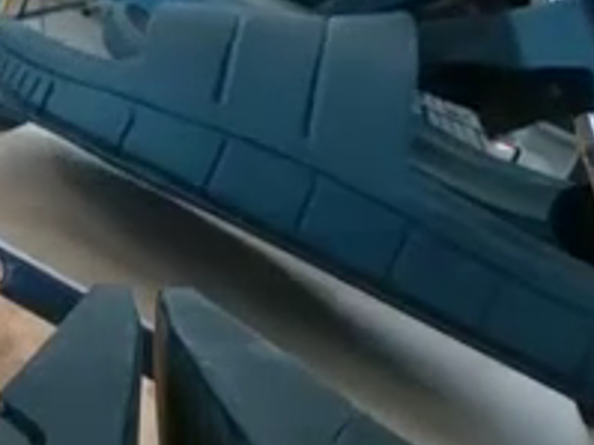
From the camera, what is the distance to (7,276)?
0.739 feet

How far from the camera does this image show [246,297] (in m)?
0.268

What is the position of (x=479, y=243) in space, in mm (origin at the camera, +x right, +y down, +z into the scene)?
(41, 4, 246)

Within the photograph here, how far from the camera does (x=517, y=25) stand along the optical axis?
280 mm

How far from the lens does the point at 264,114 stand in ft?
0.808

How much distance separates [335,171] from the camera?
244 millimetres

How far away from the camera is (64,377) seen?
0.253 ft

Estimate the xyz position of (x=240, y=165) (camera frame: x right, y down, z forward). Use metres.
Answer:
(-0.015, -0.014, 0.243)

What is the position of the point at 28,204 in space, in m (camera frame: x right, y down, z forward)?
(-0.072, -0.004, 0.254)

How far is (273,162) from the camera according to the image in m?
0.244

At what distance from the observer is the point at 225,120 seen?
245 millimetres

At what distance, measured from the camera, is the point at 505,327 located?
9.75 inches
